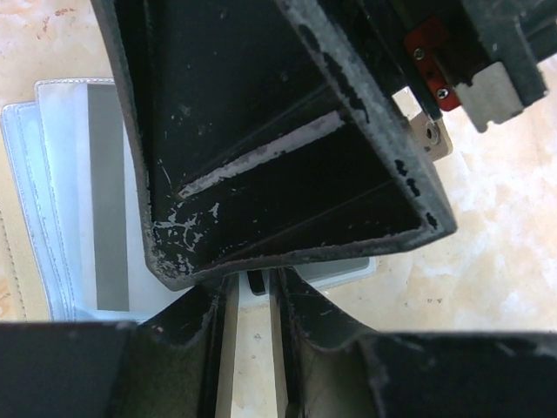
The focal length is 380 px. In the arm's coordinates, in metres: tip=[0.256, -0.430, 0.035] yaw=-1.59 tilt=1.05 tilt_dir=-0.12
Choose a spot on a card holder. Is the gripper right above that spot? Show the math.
Card holder: at (10, 200)
Going straight down, the gripper lands at: (253, 257)
Error right in the image ≈ -0.098 m
Error up in the image ≈ 0.023 m
Image right, in the arm's axes = (cos(yaw), sin(yaw)) = (cos(-1.59), sin(-1.59)) = (-0.019, -1.000)
Image up, in the arm's axes = (-sin(yaw), cos(yaw)) = (1.000, -0.019)
Move = error right × image right + error up × image up = -0.098 × (-0.019, -1.000) + 0.023 × (1.000, -0.019) = (0.025, 0.098) m
New position = tip + move = (0.256, -0.430) + (0.025, 0.098) = (0.281, -0.332) m
Length of the move = √(0.025² + 0.098²) = 0.101 m
Lined up (within 0.02 m)? 0.101 ≥ 0.02, so no
